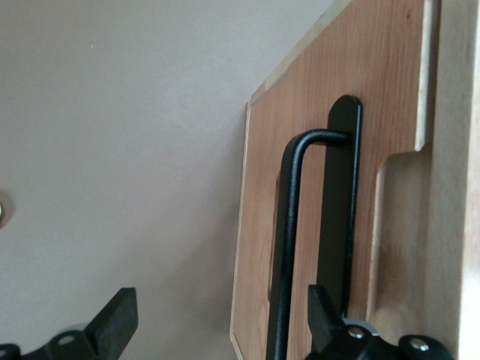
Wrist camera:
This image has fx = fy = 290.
L/R of the top drawer at (368,82) w.r.t. gripper	right
the top drawer at (368,82) observed depth (inches)	5.3
gripper line to the top drawer at (368,82), vertical (wrist cam) (inches)	4.1 up
